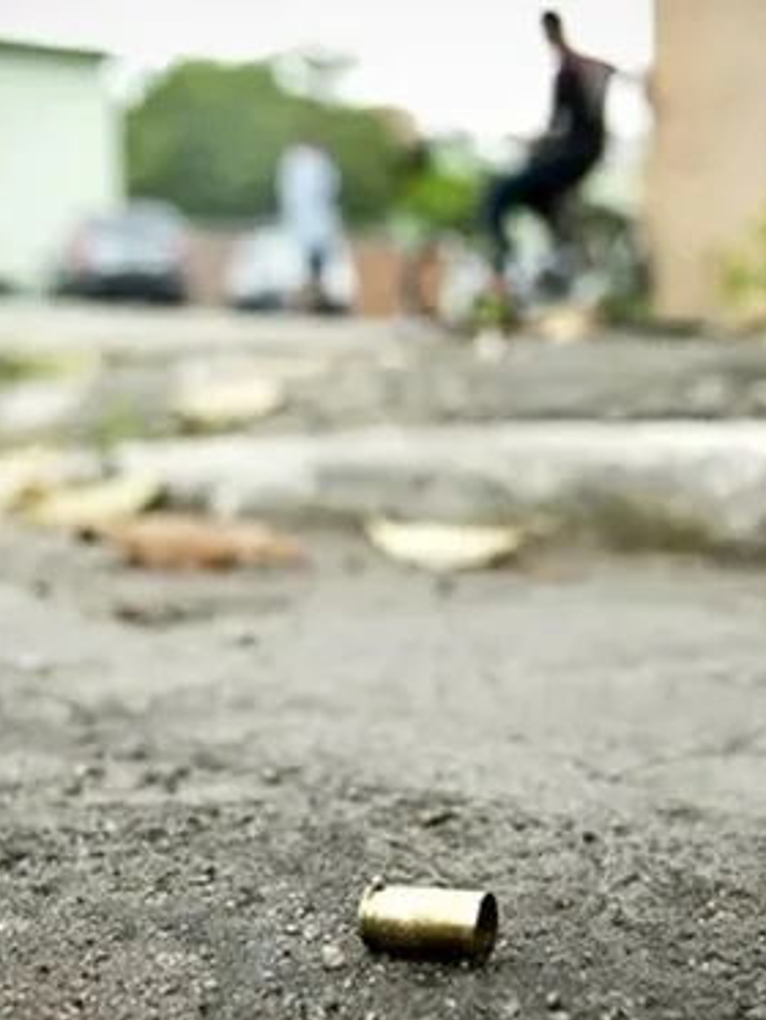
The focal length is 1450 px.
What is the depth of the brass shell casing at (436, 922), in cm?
94.1
